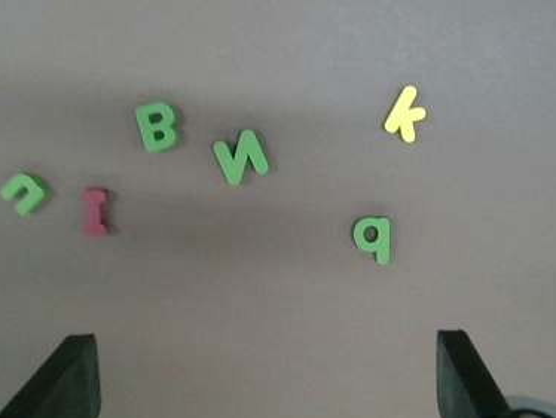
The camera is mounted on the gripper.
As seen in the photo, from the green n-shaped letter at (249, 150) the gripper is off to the right.
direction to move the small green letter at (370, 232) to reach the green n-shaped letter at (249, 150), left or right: left
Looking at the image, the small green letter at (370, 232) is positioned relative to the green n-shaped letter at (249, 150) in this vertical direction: down.
